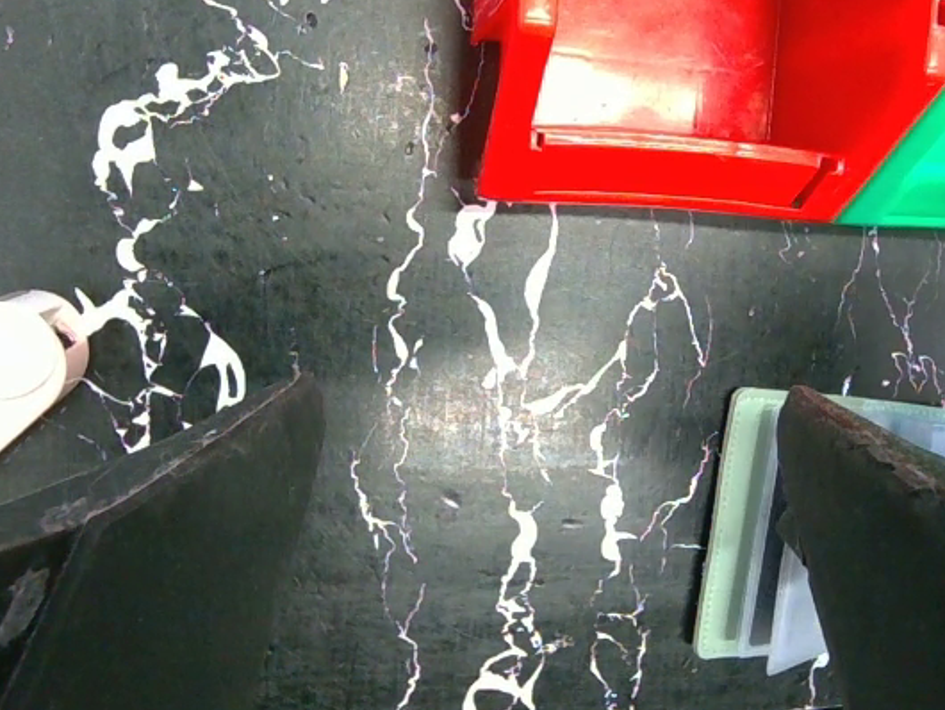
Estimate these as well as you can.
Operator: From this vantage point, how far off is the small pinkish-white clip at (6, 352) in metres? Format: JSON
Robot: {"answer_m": 0.202}
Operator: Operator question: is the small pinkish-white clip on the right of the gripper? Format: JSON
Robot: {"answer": false}
